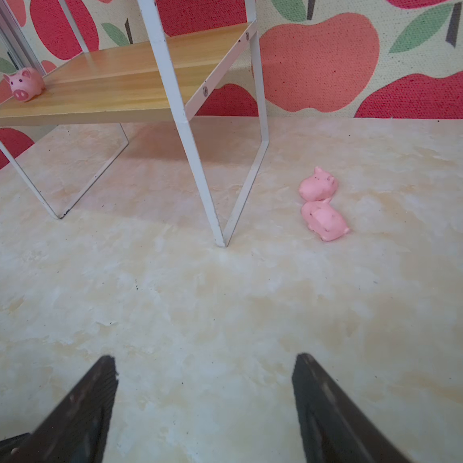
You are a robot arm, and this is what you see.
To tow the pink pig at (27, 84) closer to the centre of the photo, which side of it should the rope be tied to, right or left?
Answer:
Right.
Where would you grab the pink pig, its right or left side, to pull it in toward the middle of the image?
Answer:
Right.
